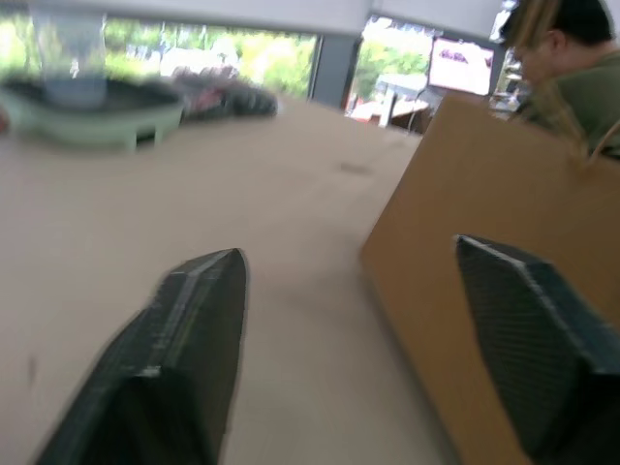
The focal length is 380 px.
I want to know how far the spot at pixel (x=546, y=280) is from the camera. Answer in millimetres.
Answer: 68 millimetres
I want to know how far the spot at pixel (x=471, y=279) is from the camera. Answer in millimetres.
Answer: 94 millimetres
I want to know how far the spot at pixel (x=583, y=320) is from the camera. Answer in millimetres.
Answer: 61 millimetres
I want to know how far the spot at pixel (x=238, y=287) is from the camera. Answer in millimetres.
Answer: 92 millimetres
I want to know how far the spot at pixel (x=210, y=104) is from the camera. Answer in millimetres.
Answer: 539 millimetres
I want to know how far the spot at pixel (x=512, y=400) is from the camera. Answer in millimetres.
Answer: 72 millimetres
